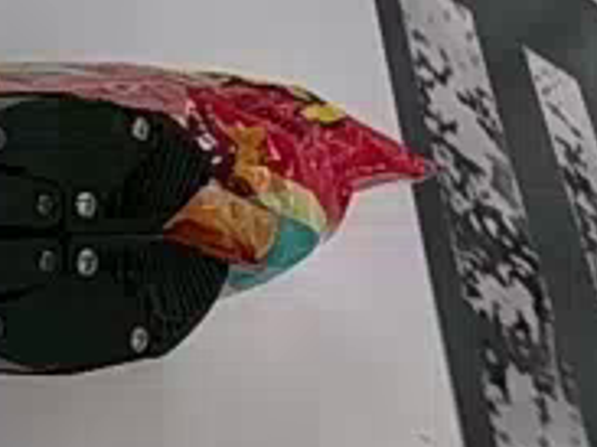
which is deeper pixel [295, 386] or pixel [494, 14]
Pixel [494, 14]
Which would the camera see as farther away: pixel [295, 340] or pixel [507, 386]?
Pixel [507, 386]
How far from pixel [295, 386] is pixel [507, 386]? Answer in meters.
About 1.465 m
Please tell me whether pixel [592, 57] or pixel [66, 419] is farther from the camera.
Pixel [592, 57]
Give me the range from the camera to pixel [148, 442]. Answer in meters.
About 0.331 m
